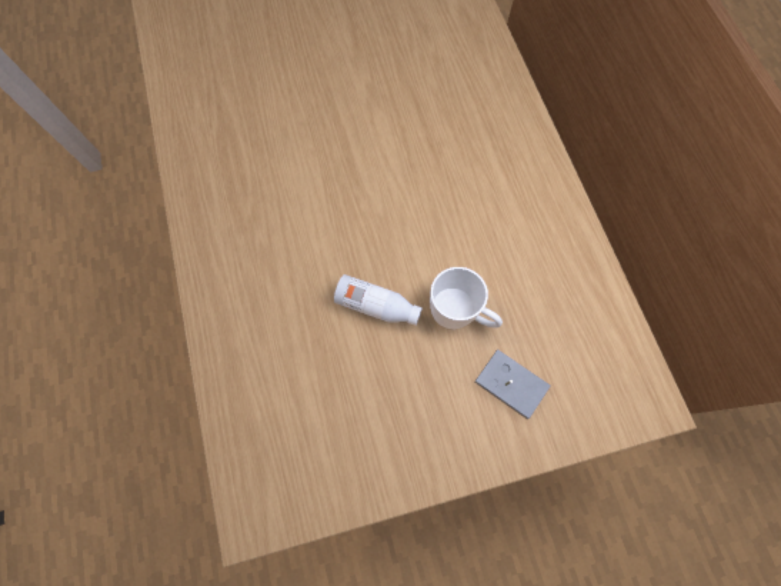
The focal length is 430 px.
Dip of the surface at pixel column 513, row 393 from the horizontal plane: 1°
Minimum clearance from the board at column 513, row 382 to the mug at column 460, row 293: 3 cm
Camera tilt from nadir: 21°
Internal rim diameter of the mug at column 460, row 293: 8 cm
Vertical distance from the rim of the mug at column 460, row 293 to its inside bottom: 7 cm
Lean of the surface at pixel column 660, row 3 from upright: 0°
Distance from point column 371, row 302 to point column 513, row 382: 25 cm
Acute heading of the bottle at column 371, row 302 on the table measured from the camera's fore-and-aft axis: 69°
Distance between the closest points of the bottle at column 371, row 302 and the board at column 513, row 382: 13 cm
